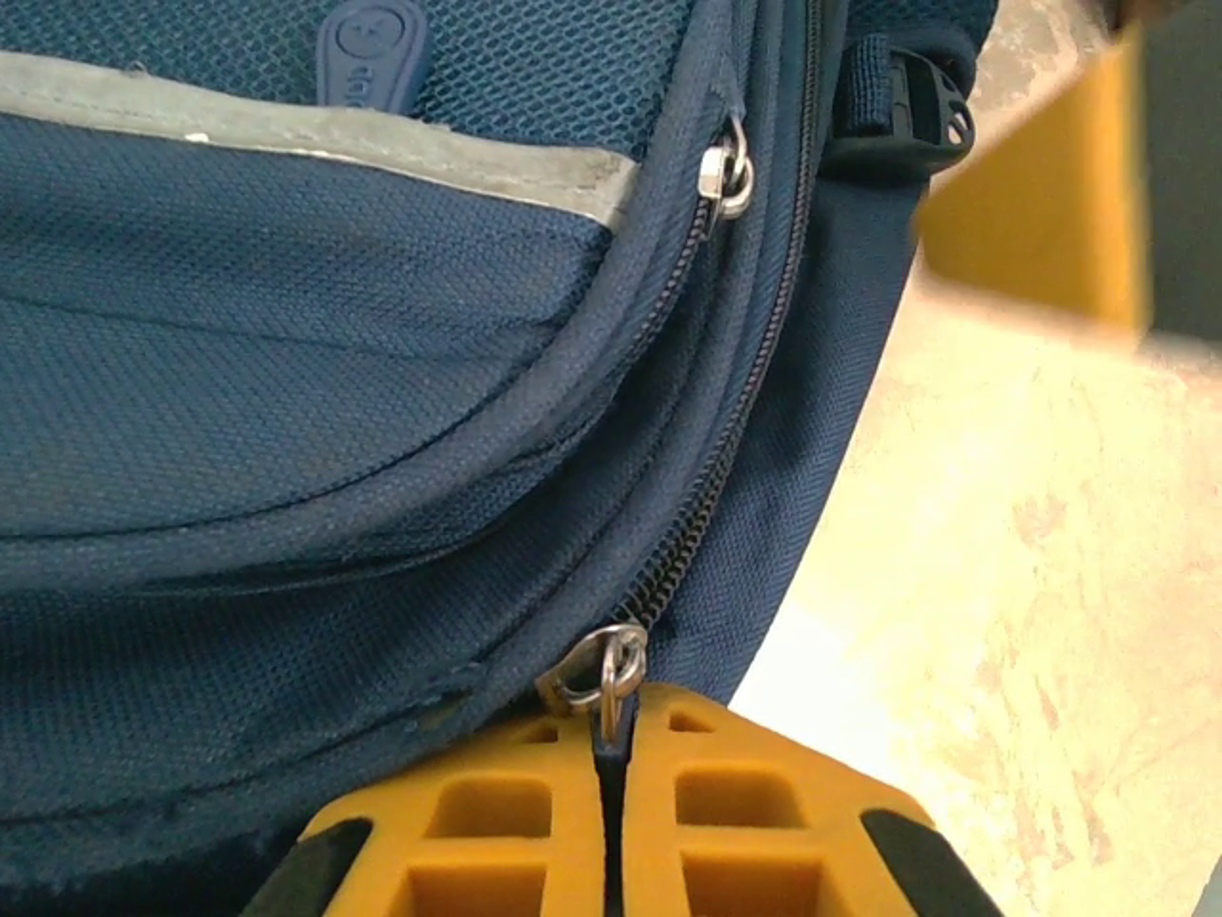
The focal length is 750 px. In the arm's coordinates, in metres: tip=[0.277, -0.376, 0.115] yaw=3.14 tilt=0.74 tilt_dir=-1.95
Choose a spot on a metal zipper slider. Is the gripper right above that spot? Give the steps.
Metal zipper slider: pixel (613, 650)
Where the gripper would land: (485, 675)
Offset right in the image ≈ -0.007 m (measured in the arm's xy plane; from this camera angle, the point appears right of the landing spot)
Offset up in the image ≈ 0.009 m
Image right, in the arm's axes = (cos(yaw), sin(yaw)) = (cos(3.14), sin(3.14)) = (-1.000, 0.002)
Image up, in the arm's axes = (-sin(yaw), cos(yaw)) = (-0.002, -1.000)
Move = offset right · image right + offset up · image up = -0.007 · (-1.000, 0.002) + 0.009 · (-0.002, -1.000) = (0.007, -0.009) m
New position = tip + move = (0.277, -0.376) + (0.007, -0.009) = (0.284, -0.385) m
Distance to move = √(0.007² + (-0.009)²) = 0.011 m
Lined up (within 0.02 m)? 0.011 < 0.02, so yes
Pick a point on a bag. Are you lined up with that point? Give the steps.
Bag: pixel (388, 402)
Where the gripper would land: (485, 675)
Offset right in the image ≈ -0.031 m
Offset up in the image ≈ 0.031 m
Image right, in the arm's axes = (cos(yaw), sin(yaw)) = (cos(3.14), sin(3.14)) = (-1.000, 0.002)
Image up, in the arm's axes = (-sin(yaw), cos(yaw)) = (-0.002, -1.000)
Move = offset right · image right + offset up · image up = -0.031 · (-1.000, 0.002) + 0.031 · (-0.002, -1.000) = (0.031, -0.031) m
New position = tip + move = (0.277, -0.376) + (0.031, -0.031) = (0.308, -0.407) m
Distance to move = √(0.031² + (-0.031)²) = 0.044 m
Lined up (within 0.02 m)? 0.044 ≥ 0.02, so no
